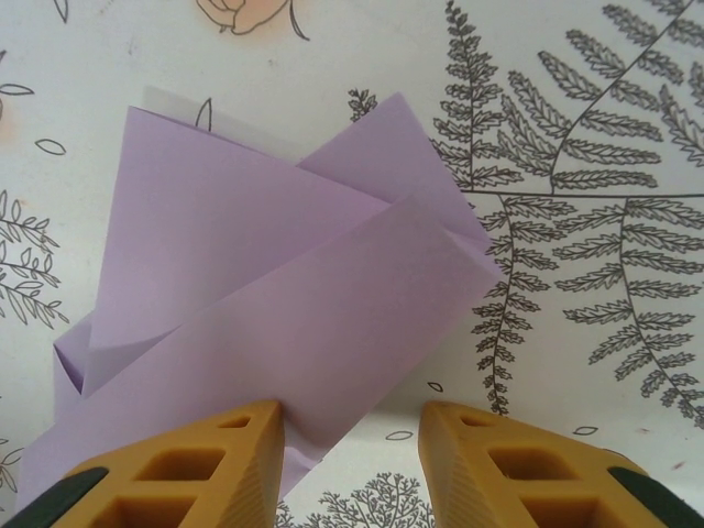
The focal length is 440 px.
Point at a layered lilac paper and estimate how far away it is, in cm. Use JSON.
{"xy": [262, 277], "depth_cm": 8.0}
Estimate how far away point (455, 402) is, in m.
0.088
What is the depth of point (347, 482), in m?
0.100
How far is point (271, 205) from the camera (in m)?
0.078
